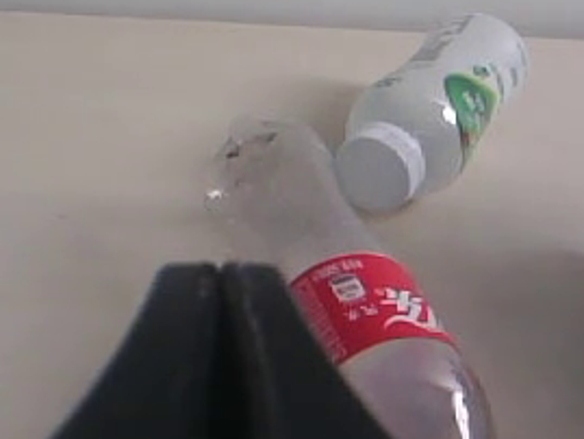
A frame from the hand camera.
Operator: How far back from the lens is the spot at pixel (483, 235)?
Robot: The spot at pixel (483, 235) sits about 21.7 inches away.
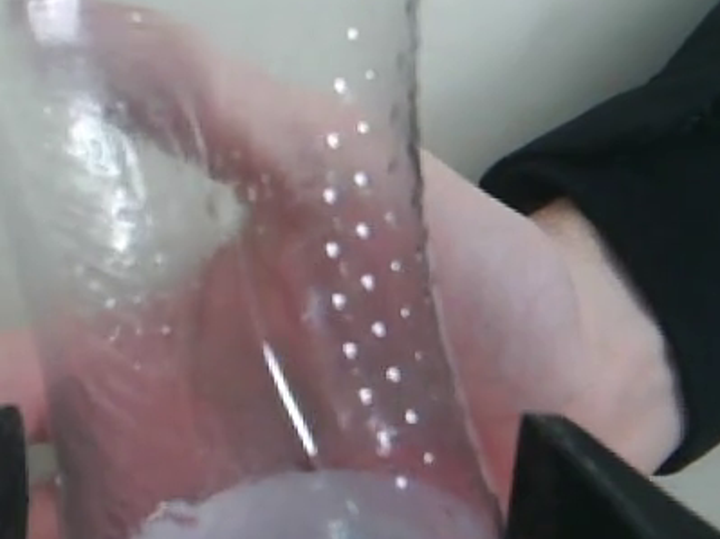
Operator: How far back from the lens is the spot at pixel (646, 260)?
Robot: The spot at pixel (646, 260) sits about 7.6 inches away.
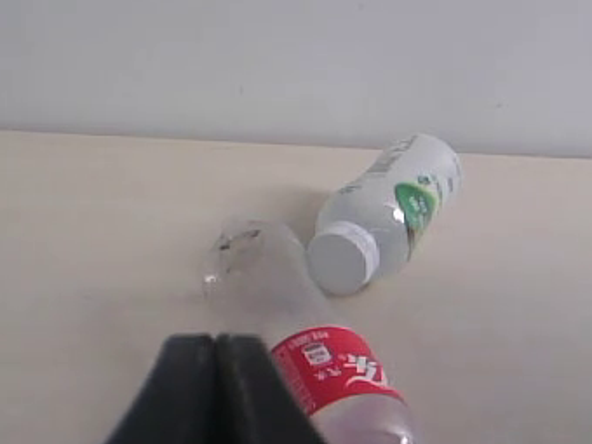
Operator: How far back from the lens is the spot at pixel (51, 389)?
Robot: The spot at pixel (51, 389) sits about 16.8 inches away.
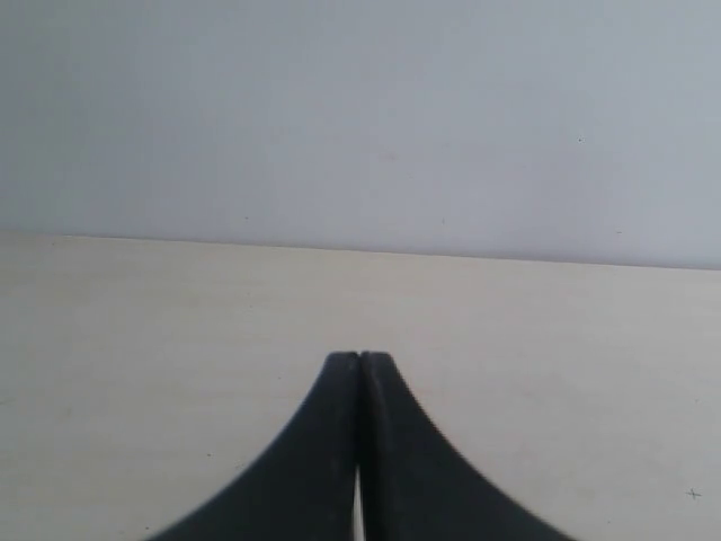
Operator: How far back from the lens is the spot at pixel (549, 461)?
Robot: The spot at pixel (549, 461) sits about 16.1 inches away.
